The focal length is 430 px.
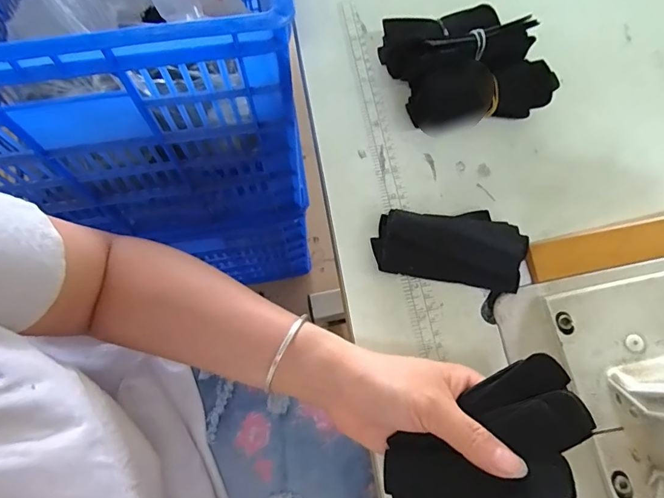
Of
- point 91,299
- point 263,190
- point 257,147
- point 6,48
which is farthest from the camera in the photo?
point 263,190

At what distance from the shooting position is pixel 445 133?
39.9cm

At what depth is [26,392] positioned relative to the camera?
223mm

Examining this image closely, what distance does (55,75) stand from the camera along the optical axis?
1.337 ft

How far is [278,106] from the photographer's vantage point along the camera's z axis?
523mm

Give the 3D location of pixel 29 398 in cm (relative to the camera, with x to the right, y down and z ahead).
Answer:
(-15.4, 7.6, 22.4)

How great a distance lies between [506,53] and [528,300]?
22.0cm

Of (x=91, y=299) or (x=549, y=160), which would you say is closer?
(x=91, y=299)

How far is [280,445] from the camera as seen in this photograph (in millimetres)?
413

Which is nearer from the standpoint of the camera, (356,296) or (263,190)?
(356,296)

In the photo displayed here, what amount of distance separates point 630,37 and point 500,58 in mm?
173

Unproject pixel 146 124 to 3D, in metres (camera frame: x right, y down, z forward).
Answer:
(-0.215, -0.144, 0.511)

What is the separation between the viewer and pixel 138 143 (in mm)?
537

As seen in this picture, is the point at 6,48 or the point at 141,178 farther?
the point at 141,178

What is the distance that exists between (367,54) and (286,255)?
2.017ft

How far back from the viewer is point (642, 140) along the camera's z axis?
411 mm

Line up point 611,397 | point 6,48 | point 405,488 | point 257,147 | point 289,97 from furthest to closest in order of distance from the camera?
1. point 257,147
2. point 289,97
3. point 6,48
4. point 611,397
5. point 405,488

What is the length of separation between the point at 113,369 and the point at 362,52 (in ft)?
1.267

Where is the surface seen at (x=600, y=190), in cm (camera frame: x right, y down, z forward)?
(24.2, -5.2, 38.5)

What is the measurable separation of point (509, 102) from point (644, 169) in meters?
0.142

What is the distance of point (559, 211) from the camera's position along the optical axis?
0.377 meters

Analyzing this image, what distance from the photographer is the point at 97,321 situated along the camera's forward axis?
34.4cm

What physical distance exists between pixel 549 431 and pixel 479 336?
0.335ft
